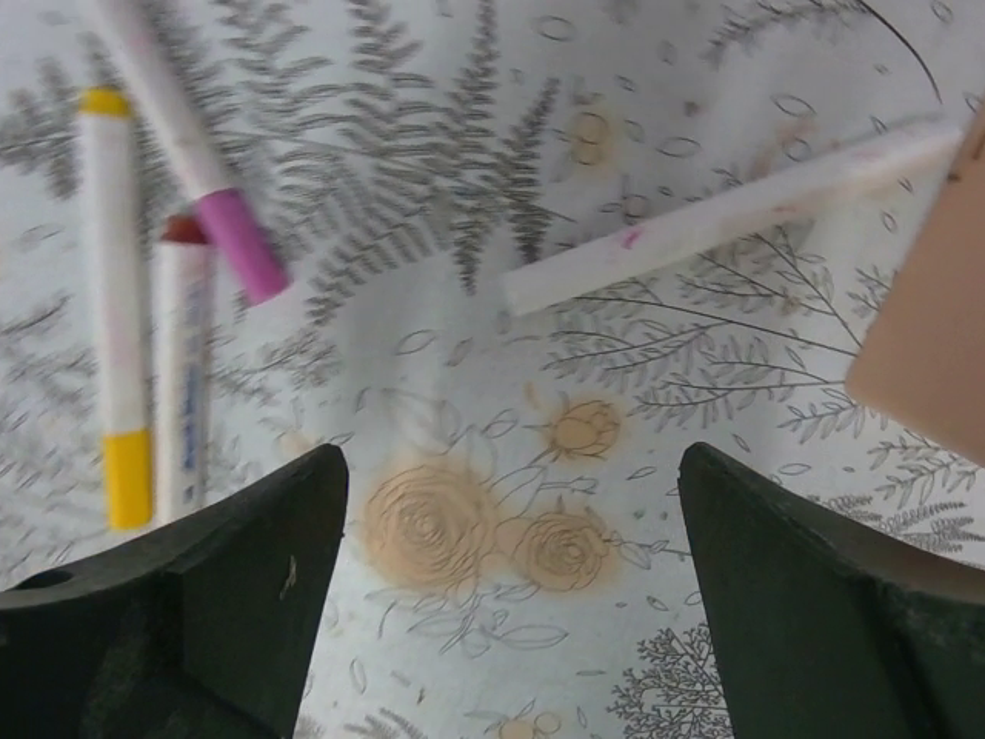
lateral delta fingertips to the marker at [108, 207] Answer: 10.8 cm left.
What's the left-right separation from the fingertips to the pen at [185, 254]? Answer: 8.8 cm left.
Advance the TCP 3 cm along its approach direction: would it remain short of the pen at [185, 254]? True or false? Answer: True.
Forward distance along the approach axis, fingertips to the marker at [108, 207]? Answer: 6.5 cm.
